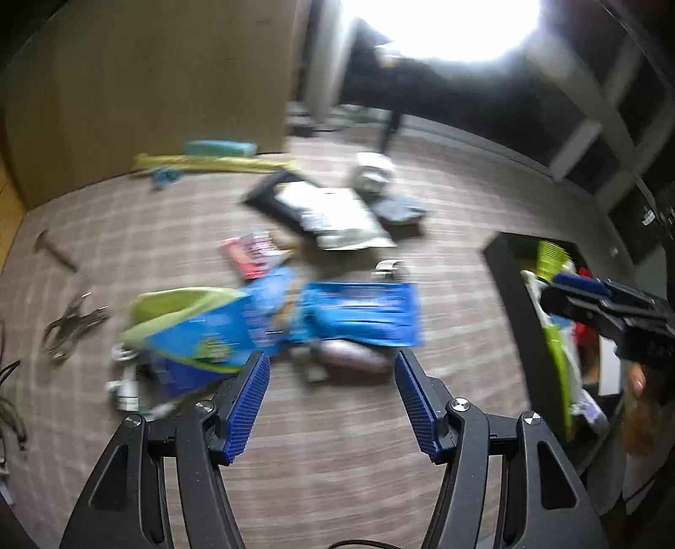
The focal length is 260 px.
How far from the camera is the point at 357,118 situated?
43.9 cm

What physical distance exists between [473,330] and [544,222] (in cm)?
43.3

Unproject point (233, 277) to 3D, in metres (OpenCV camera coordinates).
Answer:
(-0.099, -0.009, 0.243)

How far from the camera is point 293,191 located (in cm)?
29.4

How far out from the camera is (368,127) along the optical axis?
1.450 ft

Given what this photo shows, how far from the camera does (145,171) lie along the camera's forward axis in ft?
0.95

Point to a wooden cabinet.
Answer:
(148, 85)

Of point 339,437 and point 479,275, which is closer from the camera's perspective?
point 339,437

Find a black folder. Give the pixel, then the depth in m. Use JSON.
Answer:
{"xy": [269, 195], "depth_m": 0.289}

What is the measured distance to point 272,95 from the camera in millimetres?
275

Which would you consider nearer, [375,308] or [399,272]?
[375,308]

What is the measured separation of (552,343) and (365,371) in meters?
0.23

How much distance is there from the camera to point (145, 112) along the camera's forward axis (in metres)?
0.23

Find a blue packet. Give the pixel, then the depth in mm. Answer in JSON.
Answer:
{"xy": [359, 313], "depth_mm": 229}

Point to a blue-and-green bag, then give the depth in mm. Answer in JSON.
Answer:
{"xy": [198, 334], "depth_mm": 185}

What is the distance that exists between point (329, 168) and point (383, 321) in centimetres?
24.5

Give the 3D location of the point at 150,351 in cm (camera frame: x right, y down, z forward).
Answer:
(-15.1, 5.4, 17.1)

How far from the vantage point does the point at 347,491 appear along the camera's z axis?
0.17m

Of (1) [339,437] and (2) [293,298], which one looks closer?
(1) [339,437]

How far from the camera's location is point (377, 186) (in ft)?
1.00

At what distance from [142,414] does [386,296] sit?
0.830 feet

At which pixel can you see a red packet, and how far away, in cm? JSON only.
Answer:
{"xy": [249, 254], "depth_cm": 25.2}
